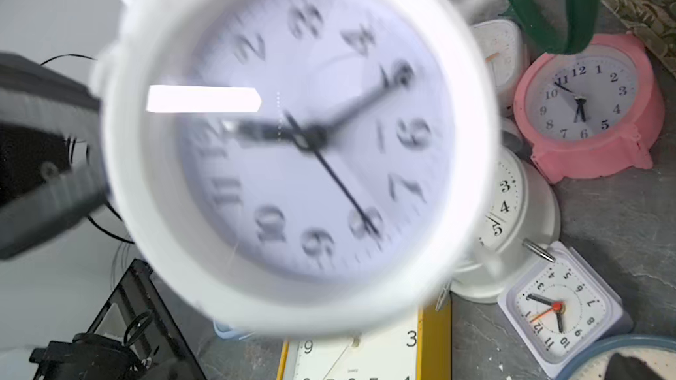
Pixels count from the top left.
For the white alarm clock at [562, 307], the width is 6.3 cm.
